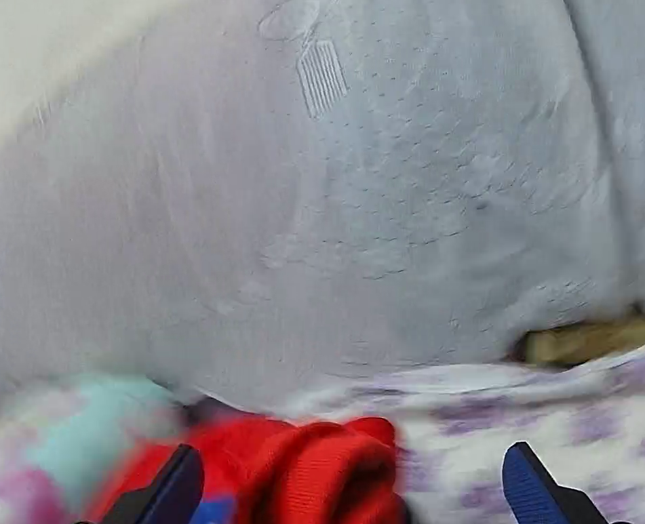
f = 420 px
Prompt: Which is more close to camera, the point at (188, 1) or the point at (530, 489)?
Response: the point at (530, 489)

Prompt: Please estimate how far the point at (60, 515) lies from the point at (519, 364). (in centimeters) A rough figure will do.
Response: ~53 centimeters

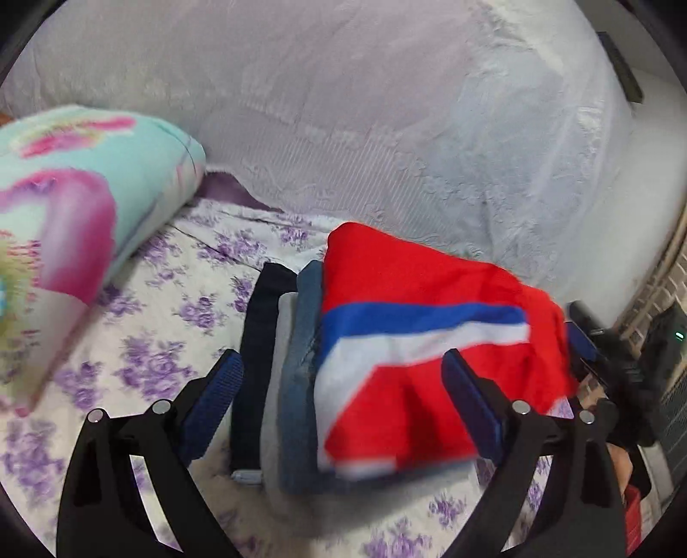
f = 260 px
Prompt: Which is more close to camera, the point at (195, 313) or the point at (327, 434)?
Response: the point at (327, 434)

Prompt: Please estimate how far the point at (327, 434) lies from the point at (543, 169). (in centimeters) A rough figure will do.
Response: ~60 centimeters

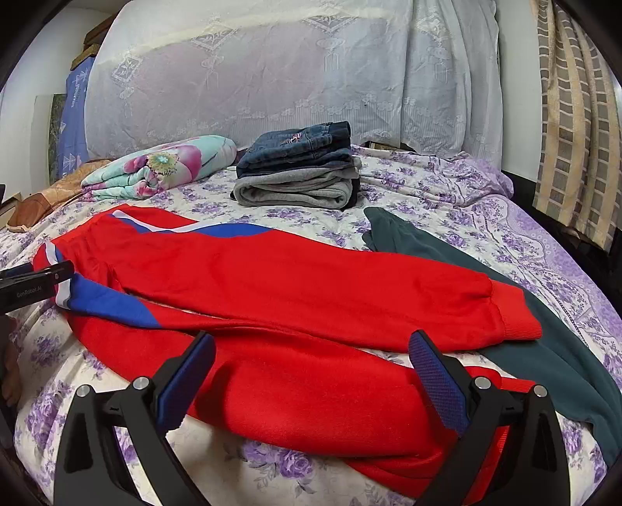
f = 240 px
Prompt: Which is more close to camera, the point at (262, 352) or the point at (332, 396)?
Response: the point at (332, 396)

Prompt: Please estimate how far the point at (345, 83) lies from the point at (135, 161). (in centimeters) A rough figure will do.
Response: ~68 centimeters

